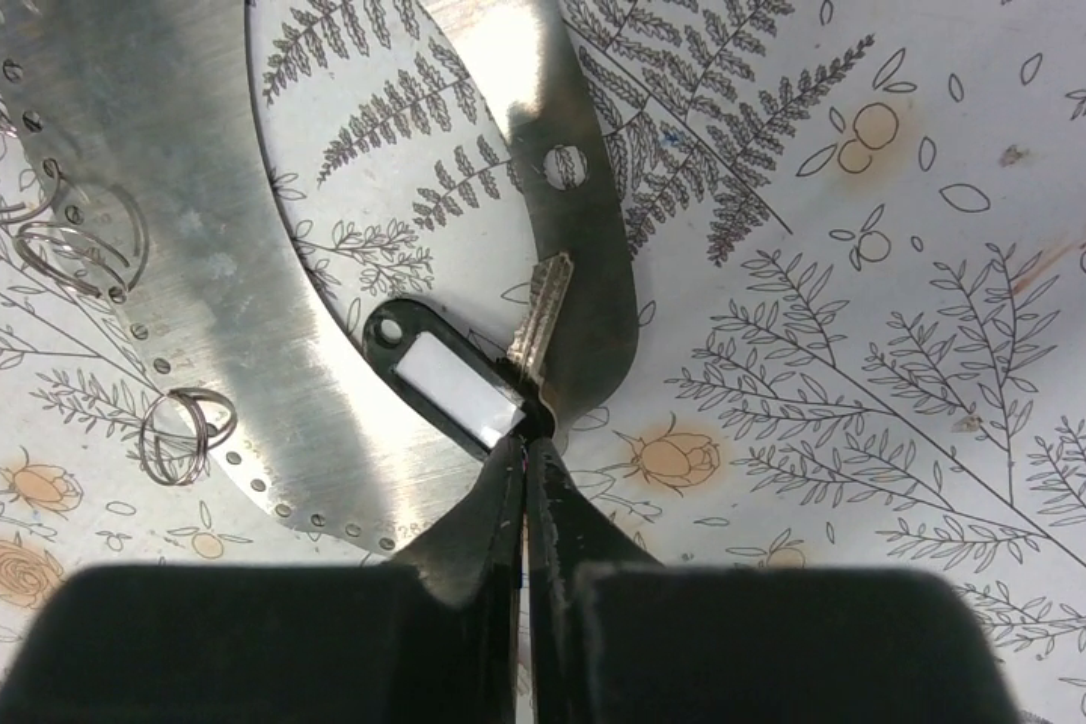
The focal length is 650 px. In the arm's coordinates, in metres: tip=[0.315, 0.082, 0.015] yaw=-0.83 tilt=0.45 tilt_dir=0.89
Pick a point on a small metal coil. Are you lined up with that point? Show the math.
Small metal coil: pixel (210, 436)
Spot straight below the gripper: (530, 424)
Gap right in the picture ≈ -0.083 m
Gap up in the picture ≈ -0.007 m
Picture right, in the arm's axes = (cos(yaw), sin(yaw)) = (cos(-0.83), sin(-0.83)) = (0.675, -0.738)
Picture up, in the arm's axes = (-sin(yaw), cos(yaw)) = (0.738, 0.675)
Move = gap right × picture right + gap up × picture up = -0.083 × (0.675, -0.738) + (-0.007) × (0.738, 0.675) = (-0.061, 0.057) m
Goal = tip + move = (0.315, 0.082) + (-0.061, 0.057) = (0.254, 0.139) m
Distance to move = √((-0.061)² + 0.057²) = 0.083 m
Lined up (within 0.02 m)? 0.083 ≥ 0.02, so no
